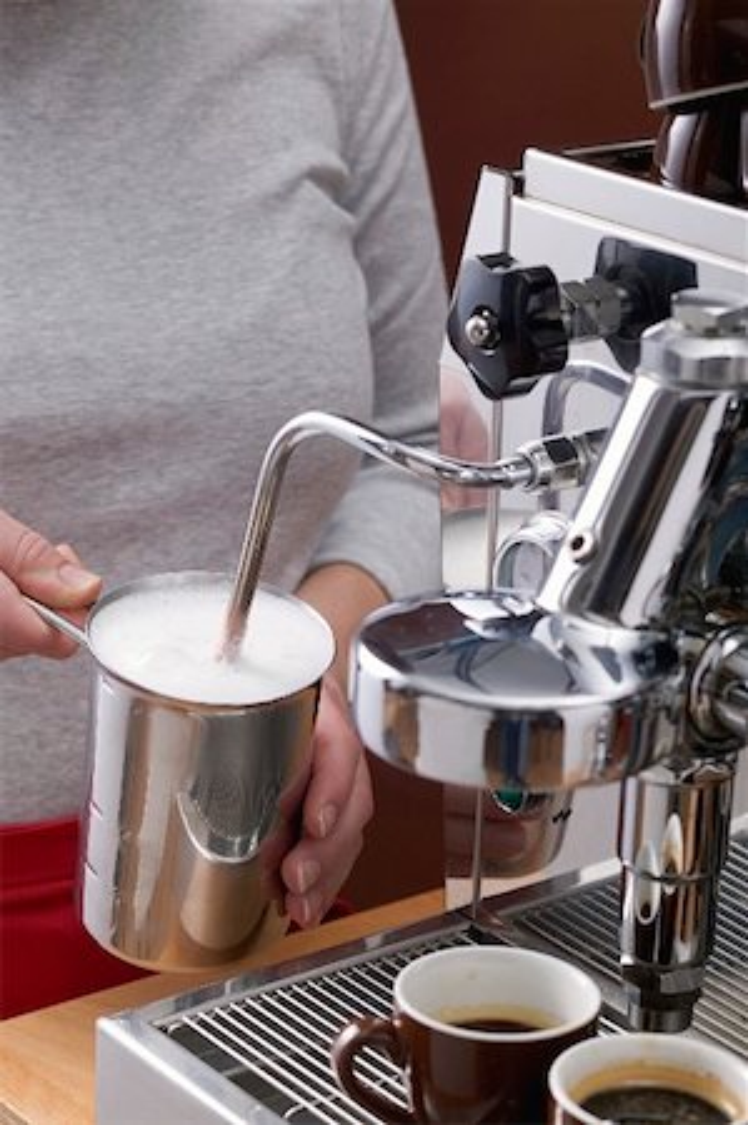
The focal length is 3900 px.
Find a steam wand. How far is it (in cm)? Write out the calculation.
Pixel: (421, 461)
Endpoints: (246, 531), (601, 431)
Span in the image = sqrt((601 - 246)^2 + (531 - 431)^2) = 369 px
Real span ≈ 12.6 cm
Distance = focal length * real span / span in the image = 3900 * 12.6 / 369 = 133.2 cm
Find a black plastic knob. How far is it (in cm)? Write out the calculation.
Pixel: (506, 323)
Endpoints: (494, 256), (521, 393)
Span in the image = sqrt((521 - 494)^2 + (393 - 256)^2) = 140 px
Real span ≈ 4.8 cm
Distance = focal length * real span / span in the image = 3900 * 4.8 / 140 = 133.7 cm
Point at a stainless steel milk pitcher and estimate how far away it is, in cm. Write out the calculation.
Pixel: (186, 803)
Endpoints: (166, 968), (216, 578)
Span in the image = sqrt((216 - 166)^2 + (968 - 578)^2) = 393 px
Real span ≈ 14.4 cm
Distance = focal length * real span / span in the image = 3900 * 14.4 / 393 = 142.9 cm
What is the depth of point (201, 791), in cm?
141.2
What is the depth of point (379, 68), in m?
1.932
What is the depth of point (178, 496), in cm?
181.7
